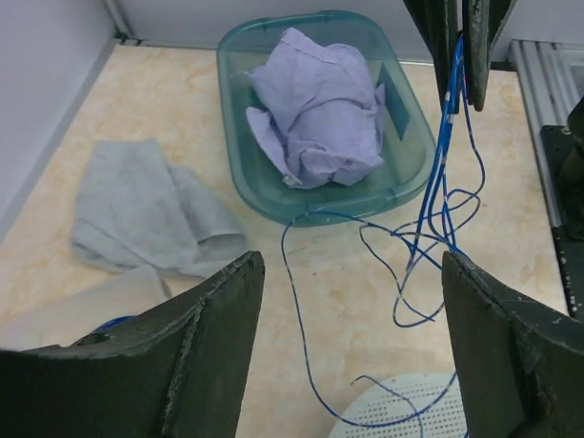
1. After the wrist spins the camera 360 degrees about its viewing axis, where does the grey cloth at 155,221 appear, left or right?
Left
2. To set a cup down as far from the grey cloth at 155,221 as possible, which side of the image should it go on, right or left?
Right
